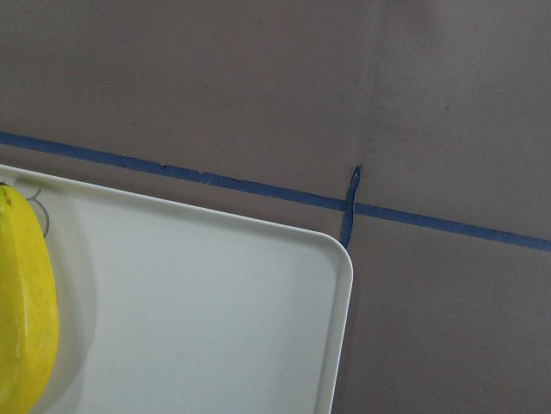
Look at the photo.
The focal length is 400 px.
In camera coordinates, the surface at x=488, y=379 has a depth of 13.8 in.
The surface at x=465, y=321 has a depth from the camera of 14.0 in.
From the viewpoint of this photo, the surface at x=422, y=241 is 14.2 in away.
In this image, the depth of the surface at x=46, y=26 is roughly 13.6 in.
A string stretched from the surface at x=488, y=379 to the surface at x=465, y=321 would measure 2.1 in.
